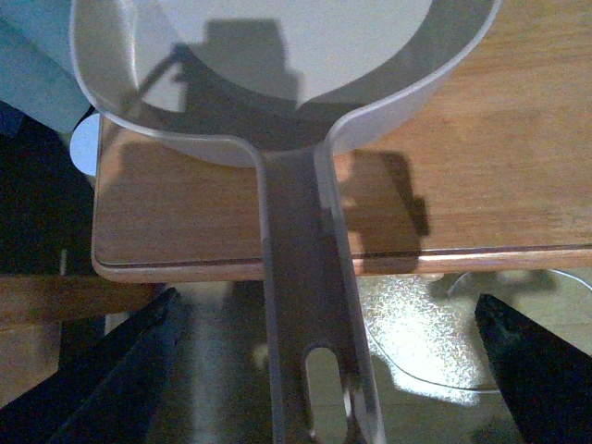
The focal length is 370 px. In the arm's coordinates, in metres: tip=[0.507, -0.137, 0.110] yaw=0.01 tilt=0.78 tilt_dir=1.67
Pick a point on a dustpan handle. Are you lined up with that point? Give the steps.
Dustpan handle: at (298, 278)
Where the gripper would land if lowered straight down: (326, 307)
Gap right in the image ≈ -0.010 m
Gap up in the image ≈ 0.010 m
Image right, in the arm's axes = (cos(yaw), sin(yaw)) = (cos(0.01), sin(0.01)) = (1.000, 0.010)
Image up, in the arm's axes = (-sin(yaw), cos(yaw)) = (-0.010, 1.000)
Move = gap right × image right + gap up × image up = -0.010 × (1.000, 0.010) + 0.010 × (-0.010, 1.000) = (-0.010, 0.010) m
Target = tip + move = (0.507, -0.137) + (-0.010, 0.010) = (0.497, -0.127) m
Length of the move = √((-0.010)² + 0.010²) = 0.014 m
Lined up (within 0.02 m)? 0.014 < 0.02, so yes
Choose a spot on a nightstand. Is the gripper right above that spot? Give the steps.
Nightstand: at (481, 185)
Where the gripper would land if lowered straight down: (326, 307)
Gap right in the image ≈ 0.085 m
Gap up in the image ≈ 0.068 m
Image right, in the arm's axes = (cos(yaw), sin(yaw)) = (cos(0.01), sin(0.01)) = (1.000, 0.010)
Image up, in the arm's axes = (-sin(yaw), cos(yaw)) = (-0.010, 1.000)
Move = gap right × image right + gap up × image up = 0.085 × (1.000, 0.010) + 0.068 × (-0.010, 1.000) = (0.084, 0.069) m
Target = tip + move = (0.507, -0.137) + (0.084, 0.069) = (0.591, -0.068) m
Length of the move = √(0.084² + 0.069²) = 0.109 m
Lined up (within 0.02 m)? 0.109 ≥ 0.02, so no
